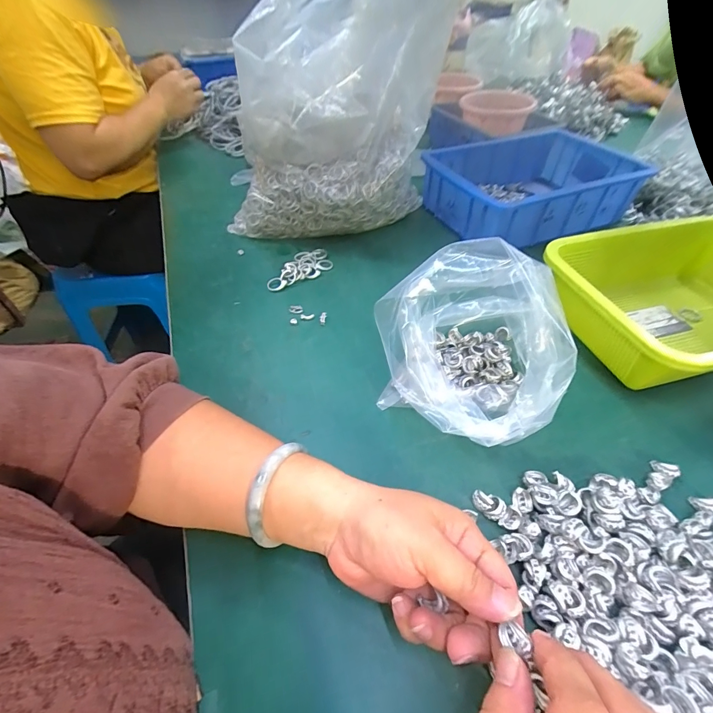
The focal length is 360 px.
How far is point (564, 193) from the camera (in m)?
0.540
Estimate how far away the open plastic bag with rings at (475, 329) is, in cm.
31.1
